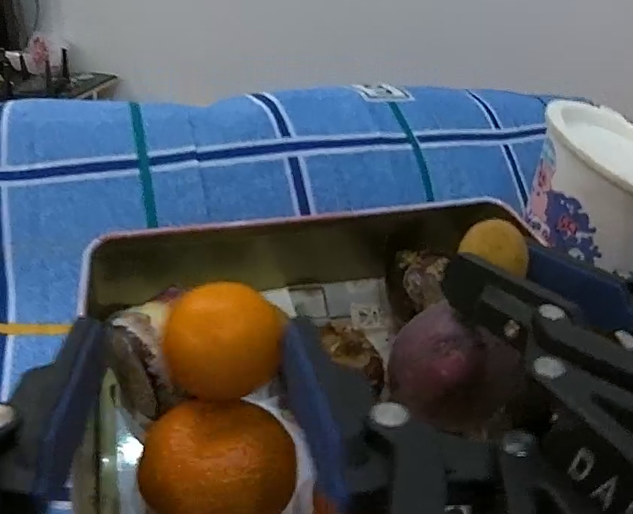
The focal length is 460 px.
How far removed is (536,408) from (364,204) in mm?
174

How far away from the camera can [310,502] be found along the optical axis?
145mm

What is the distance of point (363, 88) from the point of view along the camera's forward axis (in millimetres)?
280

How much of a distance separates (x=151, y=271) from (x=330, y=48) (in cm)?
108.1

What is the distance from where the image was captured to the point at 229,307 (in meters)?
0.114

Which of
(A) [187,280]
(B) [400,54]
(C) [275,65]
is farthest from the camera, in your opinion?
(C) [275,65]

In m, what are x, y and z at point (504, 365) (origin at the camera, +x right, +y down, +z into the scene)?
(0.068, 0.038, 0.149)

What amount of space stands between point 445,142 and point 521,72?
0.929m

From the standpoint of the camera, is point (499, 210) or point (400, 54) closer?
point (499, 210)

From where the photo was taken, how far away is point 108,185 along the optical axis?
204mm

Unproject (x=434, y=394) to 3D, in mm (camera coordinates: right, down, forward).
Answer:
(42, 47, 149)

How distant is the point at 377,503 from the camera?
0.071 m

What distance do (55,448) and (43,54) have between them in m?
1.572

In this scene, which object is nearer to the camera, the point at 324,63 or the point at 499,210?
the point at 499,210

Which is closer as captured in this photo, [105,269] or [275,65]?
[105,269]

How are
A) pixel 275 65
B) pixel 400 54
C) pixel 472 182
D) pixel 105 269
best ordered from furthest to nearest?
pixel 275 65 > pixel 400 54 > pixel 472 182 > pixel 105 269

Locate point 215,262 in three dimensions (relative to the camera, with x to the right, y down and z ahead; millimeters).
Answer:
(-42, 3, 190)

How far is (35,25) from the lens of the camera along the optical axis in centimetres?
127.8

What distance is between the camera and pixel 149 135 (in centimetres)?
21.6

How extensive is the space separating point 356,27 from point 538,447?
45.51 inches

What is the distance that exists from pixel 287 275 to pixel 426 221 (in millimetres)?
72

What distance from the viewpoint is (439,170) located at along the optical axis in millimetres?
264

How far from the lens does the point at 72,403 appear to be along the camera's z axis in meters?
0.078
